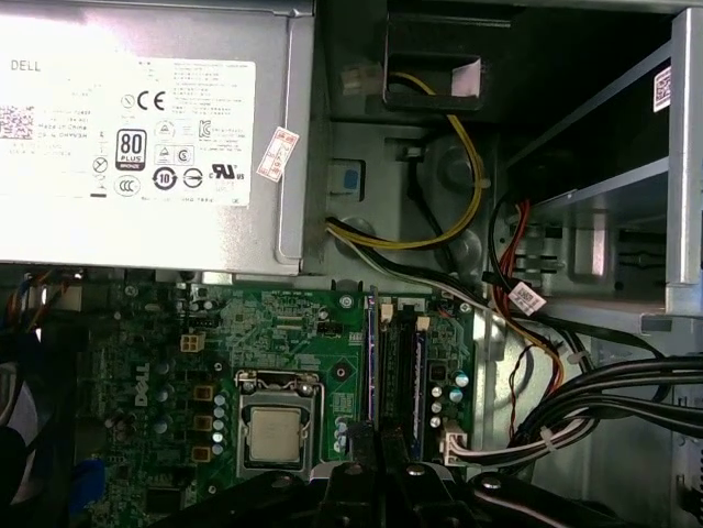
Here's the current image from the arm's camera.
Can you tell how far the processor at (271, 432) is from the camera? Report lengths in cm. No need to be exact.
26 centimeters
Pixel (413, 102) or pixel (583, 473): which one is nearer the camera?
Pixel (413, 102)
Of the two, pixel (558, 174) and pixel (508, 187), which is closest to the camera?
Pixel (558, 174)
